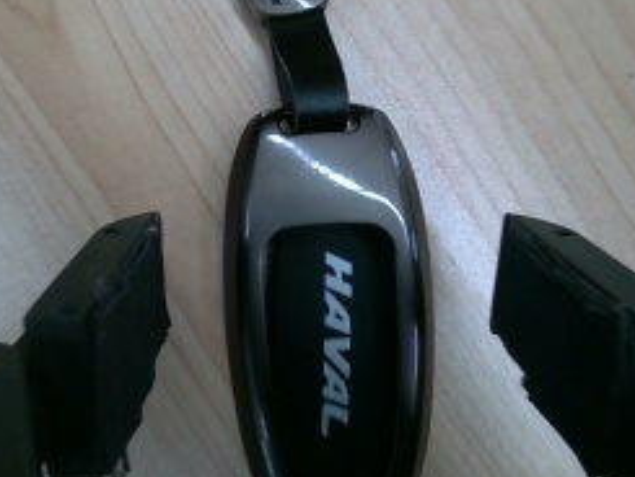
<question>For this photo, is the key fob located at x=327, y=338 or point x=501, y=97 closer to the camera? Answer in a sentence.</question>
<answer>Looking at the key fob located at x=327, y=338 and point x=501, y=97, the camera sits closer to the key fob located at x=327, y=338.</answer>
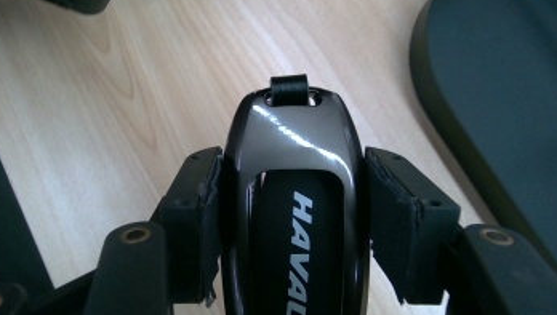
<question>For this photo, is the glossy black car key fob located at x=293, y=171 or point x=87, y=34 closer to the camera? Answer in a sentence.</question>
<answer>Looking at the glossy black car key fob located at x=293, y=171 and point x=87, y=34, the camera sits closer to the glossy black car key fob located at x=293, y=171.</answer>
